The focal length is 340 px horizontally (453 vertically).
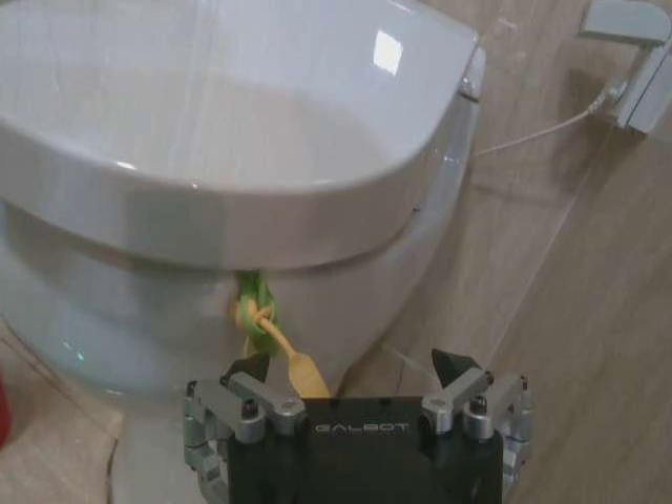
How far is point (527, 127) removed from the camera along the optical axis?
2.376ft

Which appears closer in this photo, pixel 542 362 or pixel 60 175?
pixel 60 175

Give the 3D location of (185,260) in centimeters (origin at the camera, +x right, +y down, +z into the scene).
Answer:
(-7.9, 0.1, 17.2)

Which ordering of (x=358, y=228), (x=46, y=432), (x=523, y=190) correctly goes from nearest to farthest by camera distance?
1. (x=358, y=228)
2. (x=46, y=432)
3. (x=523, y=190)

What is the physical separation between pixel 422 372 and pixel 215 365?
78.0 centimetres

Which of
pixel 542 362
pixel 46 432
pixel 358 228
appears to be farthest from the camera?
pixel 542 362

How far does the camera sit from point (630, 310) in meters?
0.452

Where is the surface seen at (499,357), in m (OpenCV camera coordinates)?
(0.379, 0.180, 0.806)

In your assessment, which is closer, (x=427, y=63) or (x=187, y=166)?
(x=187, y=166)

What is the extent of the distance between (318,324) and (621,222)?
0.558m

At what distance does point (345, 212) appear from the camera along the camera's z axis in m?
0.227

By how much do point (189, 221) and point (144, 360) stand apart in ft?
0.231

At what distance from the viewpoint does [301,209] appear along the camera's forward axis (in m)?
0.199

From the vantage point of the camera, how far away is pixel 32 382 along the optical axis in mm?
525

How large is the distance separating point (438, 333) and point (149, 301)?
2.598ft

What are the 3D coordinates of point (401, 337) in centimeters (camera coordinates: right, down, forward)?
(16.5, 16.3, 91.7)

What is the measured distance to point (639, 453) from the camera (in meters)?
0.359

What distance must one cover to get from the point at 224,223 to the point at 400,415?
111 mm

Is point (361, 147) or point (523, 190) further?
point (523, 190)

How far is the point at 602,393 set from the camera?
0.444 metres

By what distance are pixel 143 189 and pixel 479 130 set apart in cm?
74.6

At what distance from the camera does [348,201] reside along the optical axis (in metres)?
0.224

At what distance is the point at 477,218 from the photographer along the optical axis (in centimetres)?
79.0
